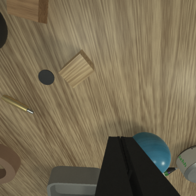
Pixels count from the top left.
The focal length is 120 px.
- Is the separation between point (34, 84) and the camera under 10 centimeters? Reply YES or NO.
- NO.
- What's the distance from my viewpoint to the block at (77, 69)?
- Approx. 13.2 centimeters.
- depth of the coin at (46, 77)
- Approx. 16.9 centimeters.
- What depth does the camera see point (79, 92) at?
- Approx. 18.5 centimeters.
- I'm checking: the tray at (73, 179) further than 11 centimeters from the camera? Reply YES or NO.
- YES.
